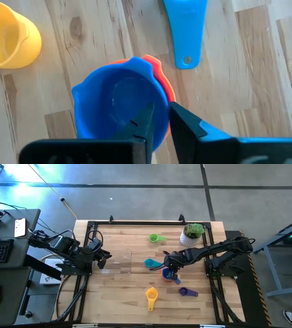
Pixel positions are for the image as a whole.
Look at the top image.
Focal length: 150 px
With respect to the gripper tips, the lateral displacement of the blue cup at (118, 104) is 4.4 centimeters left.
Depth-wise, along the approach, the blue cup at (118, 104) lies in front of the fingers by 4.5 centimeters.
